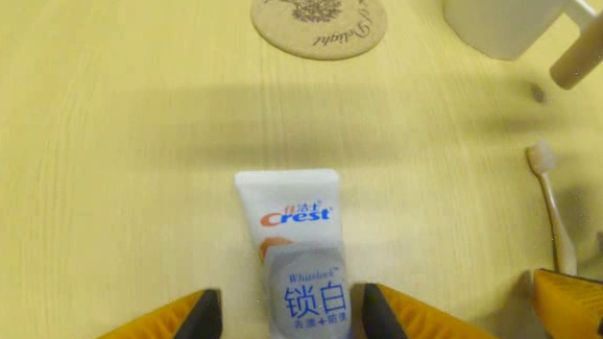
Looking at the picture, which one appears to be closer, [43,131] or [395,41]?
[43,131]

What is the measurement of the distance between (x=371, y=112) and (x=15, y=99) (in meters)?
0.230

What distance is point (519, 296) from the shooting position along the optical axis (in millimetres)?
156

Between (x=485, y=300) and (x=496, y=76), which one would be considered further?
(x=496, y=76)

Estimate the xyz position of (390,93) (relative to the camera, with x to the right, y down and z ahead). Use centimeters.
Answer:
(5.3, -5.0, 18.5)

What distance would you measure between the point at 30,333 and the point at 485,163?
288 mm

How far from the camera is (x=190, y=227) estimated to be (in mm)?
150

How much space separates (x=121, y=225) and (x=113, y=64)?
111mm

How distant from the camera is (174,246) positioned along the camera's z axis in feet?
0.480

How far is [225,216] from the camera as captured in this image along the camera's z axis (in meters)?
0.154

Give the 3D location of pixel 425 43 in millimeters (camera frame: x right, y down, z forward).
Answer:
(85, -96, 201)

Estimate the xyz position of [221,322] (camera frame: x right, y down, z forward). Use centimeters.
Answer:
(-3.5, 8.1, 13.6)

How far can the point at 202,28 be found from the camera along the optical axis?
0.603 feet

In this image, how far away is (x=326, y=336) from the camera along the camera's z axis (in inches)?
4.80

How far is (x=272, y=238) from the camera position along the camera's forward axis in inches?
5.49

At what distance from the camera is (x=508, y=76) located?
204 millimetres

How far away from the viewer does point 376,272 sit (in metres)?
0.154

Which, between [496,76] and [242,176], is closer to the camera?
[242,176]

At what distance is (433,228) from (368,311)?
2.41 inches

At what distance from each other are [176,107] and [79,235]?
3.68 inches

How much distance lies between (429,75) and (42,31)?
0.916 feet
